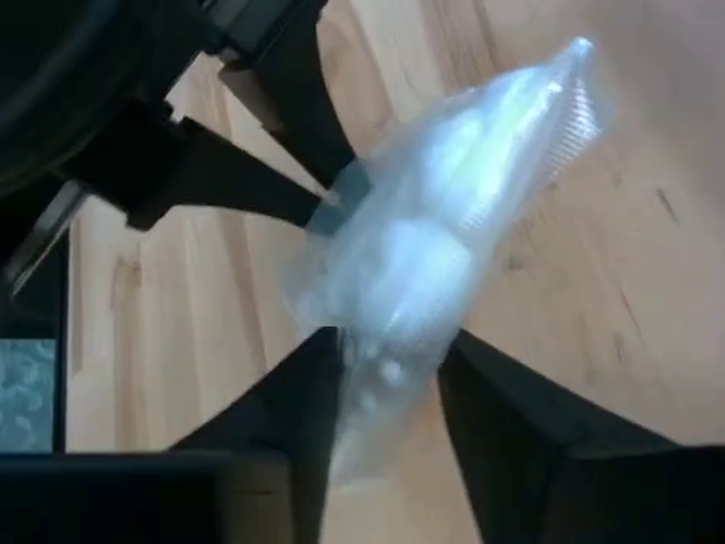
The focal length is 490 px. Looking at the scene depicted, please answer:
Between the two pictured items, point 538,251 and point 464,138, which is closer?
point 464,138

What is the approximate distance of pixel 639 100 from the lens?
0.131m

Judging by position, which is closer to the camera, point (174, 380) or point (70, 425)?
point (174, 380)

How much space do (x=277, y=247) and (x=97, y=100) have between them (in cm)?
11.5

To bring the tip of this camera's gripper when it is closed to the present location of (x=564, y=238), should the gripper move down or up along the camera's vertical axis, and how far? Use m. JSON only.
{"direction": "up", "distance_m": 0.028}

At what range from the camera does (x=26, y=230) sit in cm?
11.5

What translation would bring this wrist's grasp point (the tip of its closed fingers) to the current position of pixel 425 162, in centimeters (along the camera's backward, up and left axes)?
(-0.3, 4.3, -0.7)

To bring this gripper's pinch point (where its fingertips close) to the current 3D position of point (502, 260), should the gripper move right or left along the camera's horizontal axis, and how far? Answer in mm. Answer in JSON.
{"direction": "right", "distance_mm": 34}

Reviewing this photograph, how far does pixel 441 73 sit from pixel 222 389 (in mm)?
155

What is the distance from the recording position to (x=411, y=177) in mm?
114

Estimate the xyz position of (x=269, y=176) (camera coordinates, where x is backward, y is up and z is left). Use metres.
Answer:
(-0.135, 0.026, 0.026)

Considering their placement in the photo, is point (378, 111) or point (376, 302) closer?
point (376, 302)

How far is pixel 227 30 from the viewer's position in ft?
0.377

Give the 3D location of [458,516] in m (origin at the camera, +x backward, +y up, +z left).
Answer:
(-0.139, -0.068, -0.027)

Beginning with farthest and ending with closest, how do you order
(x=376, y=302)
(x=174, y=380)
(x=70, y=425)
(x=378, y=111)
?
1. (x=70, y=425)
2. (x=174, y=380)
3. (x=378, y=111)
4. (x=376, y=302)

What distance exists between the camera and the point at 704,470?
0.039 metres

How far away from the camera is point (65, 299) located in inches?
13.46

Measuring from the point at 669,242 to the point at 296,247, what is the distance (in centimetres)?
13.0

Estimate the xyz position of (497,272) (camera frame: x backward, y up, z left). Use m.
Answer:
(-0.146, 0.000, -0.039)

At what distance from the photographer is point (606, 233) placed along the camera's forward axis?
130 millimetres

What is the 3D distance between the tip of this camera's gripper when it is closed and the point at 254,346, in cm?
11.1

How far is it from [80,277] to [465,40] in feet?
0.965

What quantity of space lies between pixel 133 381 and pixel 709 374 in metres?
0.254

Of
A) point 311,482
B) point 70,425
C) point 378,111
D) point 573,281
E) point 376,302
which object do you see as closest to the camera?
point 311,482

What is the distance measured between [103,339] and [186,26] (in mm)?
240

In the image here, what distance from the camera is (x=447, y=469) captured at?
0.471 feet

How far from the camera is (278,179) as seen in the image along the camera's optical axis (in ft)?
0.448
